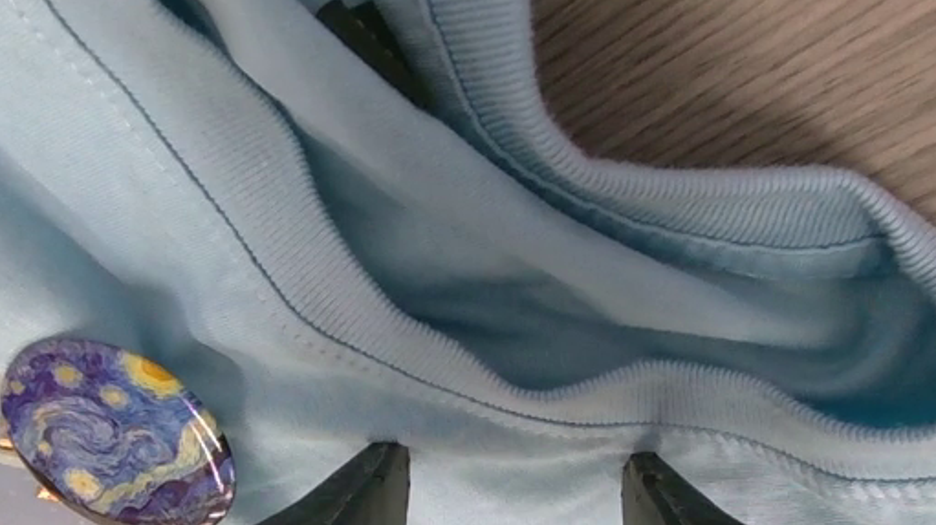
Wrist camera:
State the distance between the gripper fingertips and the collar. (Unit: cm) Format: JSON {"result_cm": 5.9}
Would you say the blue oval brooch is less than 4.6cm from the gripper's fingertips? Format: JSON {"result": false}
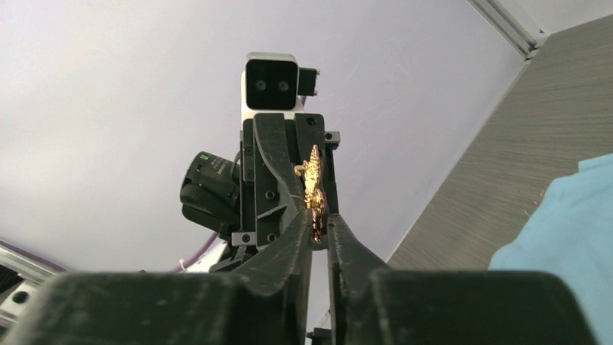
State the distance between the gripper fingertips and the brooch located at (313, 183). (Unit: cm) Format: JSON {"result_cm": 3.0}
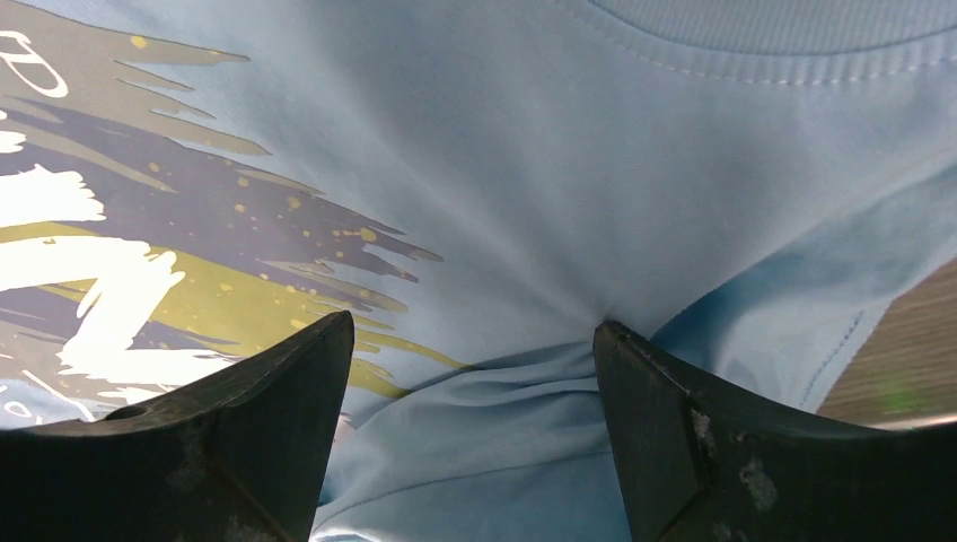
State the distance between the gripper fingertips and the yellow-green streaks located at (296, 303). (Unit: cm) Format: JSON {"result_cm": 6.3}
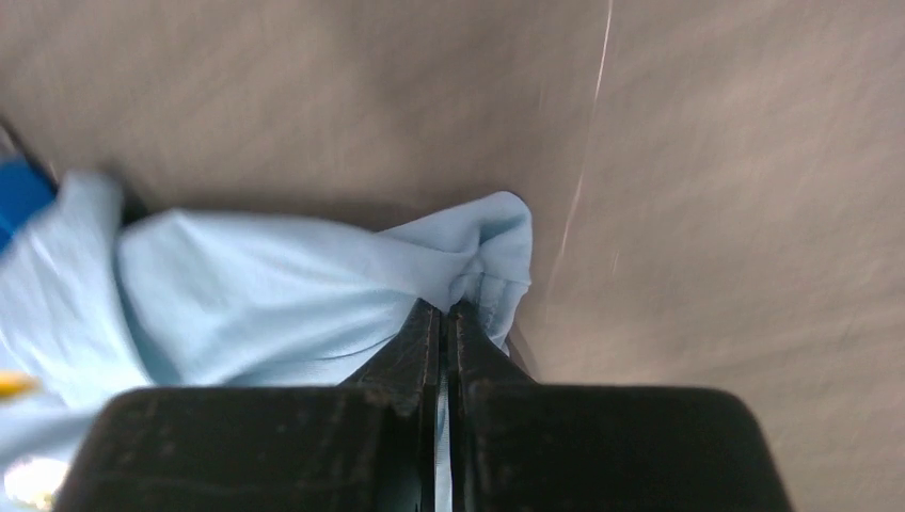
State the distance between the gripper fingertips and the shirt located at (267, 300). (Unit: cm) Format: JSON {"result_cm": 6.1}
